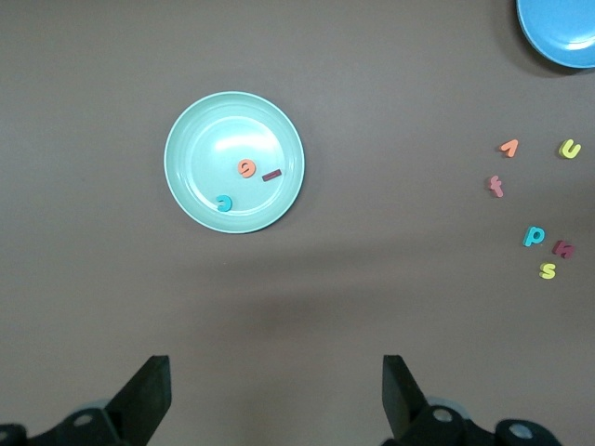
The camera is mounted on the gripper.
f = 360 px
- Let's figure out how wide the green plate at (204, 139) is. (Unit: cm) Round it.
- Approximately 20 cm.
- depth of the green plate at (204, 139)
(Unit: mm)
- Maybe 519 mm.
